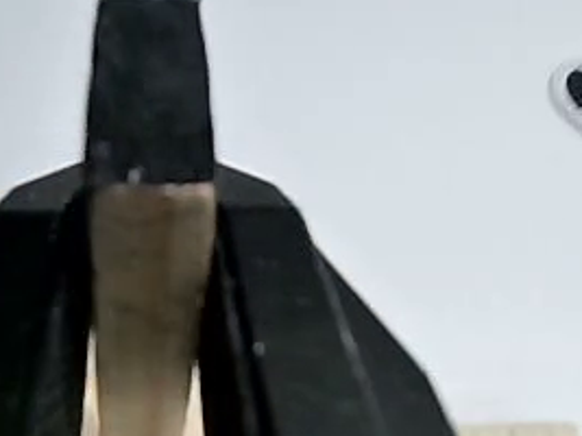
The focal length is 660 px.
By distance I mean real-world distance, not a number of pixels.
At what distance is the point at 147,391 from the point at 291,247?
0.084 ft

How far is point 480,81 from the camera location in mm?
296

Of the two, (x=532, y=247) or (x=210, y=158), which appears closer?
(x=210, y=158)

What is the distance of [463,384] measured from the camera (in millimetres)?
206

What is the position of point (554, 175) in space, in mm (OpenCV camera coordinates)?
(93, -17, 267)

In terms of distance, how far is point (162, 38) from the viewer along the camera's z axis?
0.230 ft

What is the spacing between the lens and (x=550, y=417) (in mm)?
205

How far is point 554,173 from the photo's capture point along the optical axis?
268 mm

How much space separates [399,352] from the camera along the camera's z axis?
0.07 metres

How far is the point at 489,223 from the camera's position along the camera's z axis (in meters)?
0.25

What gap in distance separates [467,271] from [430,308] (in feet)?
0.07

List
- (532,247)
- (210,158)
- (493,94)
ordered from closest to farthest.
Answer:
(210,158) → (532,247) → (493,94)

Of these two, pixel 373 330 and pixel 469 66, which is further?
pixel 469 66

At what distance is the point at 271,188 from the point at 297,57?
0.21 m

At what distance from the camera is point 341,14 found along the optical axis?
12.33 inches

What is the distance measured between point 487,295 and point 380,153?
2.46 inches

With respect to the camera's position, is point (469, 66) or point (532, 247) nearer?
point (532, 247)

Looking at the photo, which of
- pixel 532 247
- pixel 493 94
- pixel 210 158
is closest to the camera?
pixel 210 158

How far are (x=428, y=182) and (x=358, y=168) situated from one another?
0.080ft

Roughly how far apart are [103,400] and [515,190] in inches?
8.10

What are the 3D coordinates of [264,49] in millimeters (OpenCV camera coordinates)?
(-11, -74, 288)

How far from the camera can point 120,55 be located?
2.66 inches

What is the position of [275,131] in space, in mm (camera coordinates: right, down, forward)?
(-6, -33, 258)
